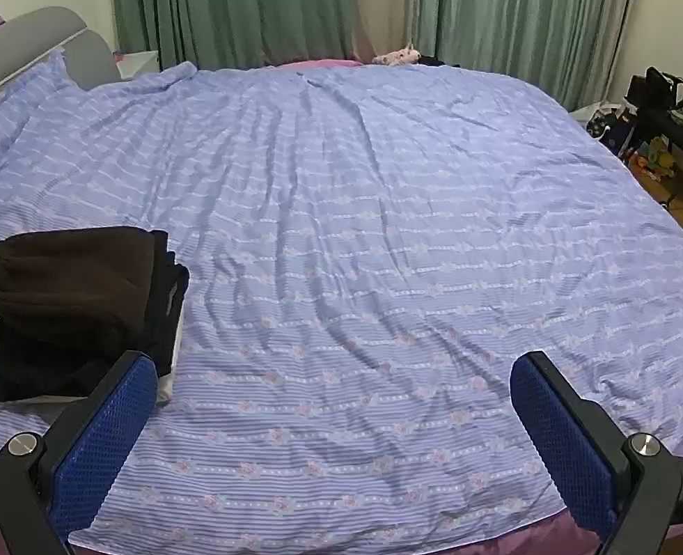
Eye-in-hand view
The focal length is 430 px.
Q1. How far is pixel column 344, row 56 away from pixel column 331, row 416? Use centimeters.
A1. Close to 225.8 centimetres.

Q2. How far is pixel column 561, row 532 away from pixel column 590, row 235? Use centimeters.
A2. Close to 64.3 centimetres.

Q3. How far is pixel column 329, row 279 away from pixel column 358, row 529? Use centimeters.
A3. Close to 41.5 centimetres.

Q4. I want the one farther from the camera, pixel column 344, row 56 or pixel column 590, row 235.
A4. Pixel column 344, row 56, by depth.

Q5. I need to know which of pixel column 329, row 279 and pixel column 331, row 416 is farther from the camera.
A5. That's pixel column 329, row 279.

Q6. i need the depth for pixel column 561, row 532
Use centimeters.
A6. The camera is 48.8 centimetres from pixel column 561, row 532.

Q7. Where along the depth axis is pixel column 358, row 529, counting from the camera? Use centimeters.
A7. Roughly 46.0 centimetres from the viewpoint.

